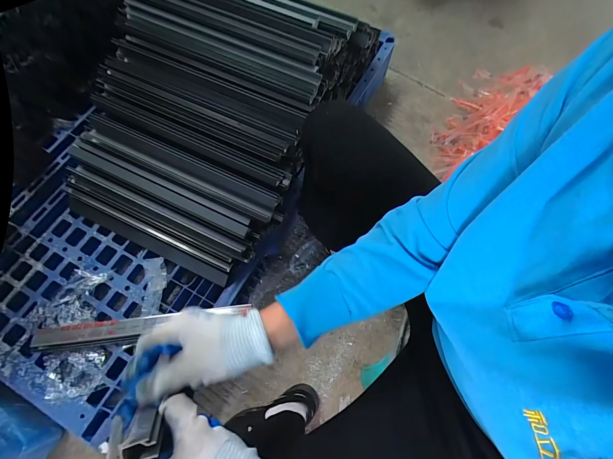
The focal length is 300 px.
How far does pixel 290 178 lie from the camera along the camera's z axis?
1.886ft

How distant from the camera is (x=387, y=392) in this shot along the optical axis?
1.432 feet

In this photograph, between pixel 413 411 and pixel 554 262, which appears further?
pixel 413 411

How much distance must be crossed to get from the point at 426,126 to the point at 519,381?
976 mm

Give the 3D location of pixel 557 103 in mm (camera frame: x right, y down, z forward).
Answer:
(173, -87, 205)

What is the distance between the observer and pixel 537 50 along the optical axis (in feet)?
3.960

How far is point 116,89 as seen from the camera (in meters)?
0.604

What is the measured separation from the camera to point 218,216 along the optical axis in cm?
58.3

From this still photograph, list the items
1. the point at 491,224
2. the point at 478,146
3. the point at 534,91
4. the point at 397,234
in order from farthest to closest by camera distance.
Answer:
the point at 478,146 → the point at 534,91 → the point at 397,234 → the point at 491,224

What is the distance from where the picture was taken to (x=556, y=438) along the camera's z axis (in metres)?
0.182

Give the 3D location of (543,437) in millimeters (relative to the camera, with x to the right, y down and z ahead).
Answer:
(151, 133, 190)

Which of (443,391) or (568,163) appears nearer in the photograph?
(568,163)

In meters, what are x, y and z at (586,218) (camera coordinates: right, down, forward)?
(0.173, -0.007, 0.184)

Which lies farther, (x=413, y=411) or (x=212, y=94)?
(x=212, y=94)

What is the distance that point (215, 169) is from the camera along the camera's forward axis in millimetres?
568

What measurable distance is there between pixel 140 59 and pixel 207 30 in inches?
5.60

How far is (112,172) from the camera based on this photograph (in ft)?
1.975

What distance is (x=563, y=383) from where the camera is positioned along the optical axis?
0.185 meters

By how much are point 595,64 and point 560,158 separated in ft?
0.199

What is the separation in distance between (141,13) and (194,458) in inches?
28.88

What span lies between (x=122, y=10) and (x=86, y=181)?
0.344 meters

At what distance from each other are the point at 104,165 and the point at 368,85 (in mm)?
717

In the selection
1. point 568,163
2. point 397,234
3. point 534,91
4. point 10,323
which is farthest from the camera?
point 534,91
